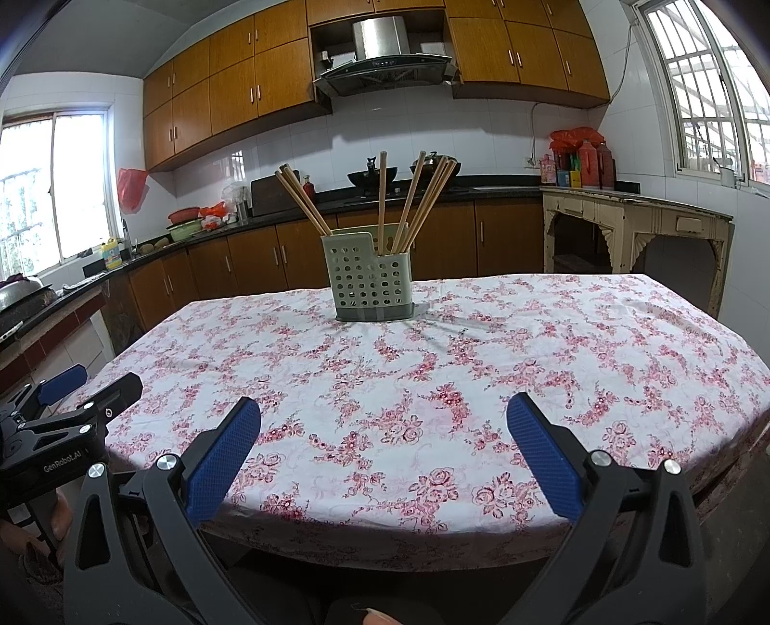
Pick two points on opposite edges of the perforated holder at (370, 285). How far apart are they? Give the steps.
Physical span ≈ 12.7 cm
Opposite edges: (329, 278), (410, 269)
Span in pixels = √((410 − 329)² + (278 − 269)²) = 81 px
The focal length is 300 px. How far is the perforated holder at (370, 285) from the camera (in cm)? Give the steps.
Depth = focal length × physical span ÷ span in pixels = 300 × 12.7 ÷ 81 = 47.0 cm
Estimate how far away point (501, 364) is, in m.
0.33
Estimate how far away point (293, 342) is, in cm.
44.1
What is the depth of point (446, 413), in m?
0.27
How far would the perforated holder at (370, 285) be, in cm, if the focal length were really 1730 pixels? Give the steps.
Depth = focal length × physical span ÷ span in pixels = 1730 × 12.7 ÷ 81 = 271.2 cm
